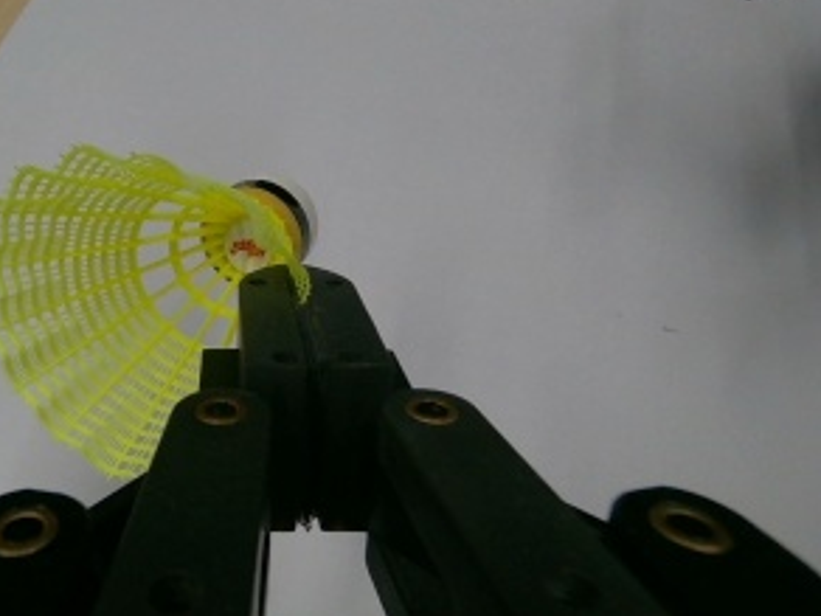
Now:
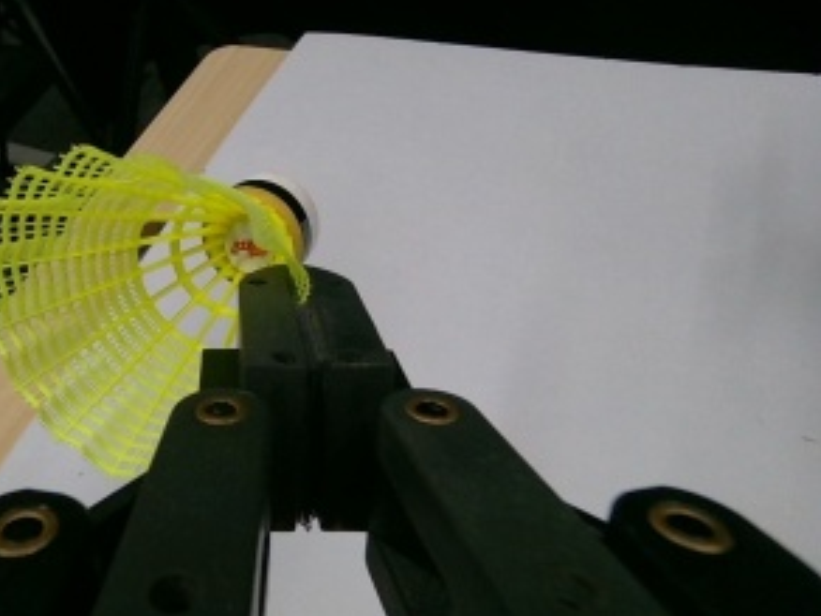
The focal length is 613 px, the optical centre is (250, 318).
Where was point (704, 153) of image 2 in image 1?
[554, 8]
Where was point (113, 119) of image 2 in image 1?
out of view
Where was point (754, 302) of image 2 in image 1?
[609, 176]
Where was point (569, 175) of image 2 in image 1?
[408, 47]
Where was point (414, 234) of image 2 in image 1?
[232, 133]
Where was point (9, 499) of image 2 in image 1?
on the gripper
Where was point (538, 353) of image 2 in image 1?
[375, 261]
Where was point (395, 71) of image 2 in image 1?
out of view
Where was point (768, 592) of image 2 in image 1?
on the gripper
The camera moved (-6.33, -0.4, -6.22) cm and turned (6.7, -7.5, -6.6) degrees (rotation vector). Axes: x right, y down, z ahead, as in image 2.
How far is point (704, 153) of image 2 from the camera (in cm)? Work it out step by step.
Match in image 1: (554, 8)
Lens distortion: small
With the camera's turn undone = (554, 8) rotated by (-6.7, 7.5, 6.6) degrees = (675, 115)
Shift in y = 115 − 153 = -38 px
Pixels from centre = 115 − 318 = -203 px
Depth = (focal length × move down − pixels from centre × move ahead) ÷ shift = (613 × (-0.4) − (-203) × (-6.22)) ÷ (-38) = (-245.2 − 1262.66) ÷ (-38) = -1507.86 ÷ (-38) = 39.7 cm
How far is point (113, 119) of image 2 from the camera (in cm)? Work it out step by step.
Match in image 1: out of view, so can't triangulate
Estimated depth ≈ 146.2 cm
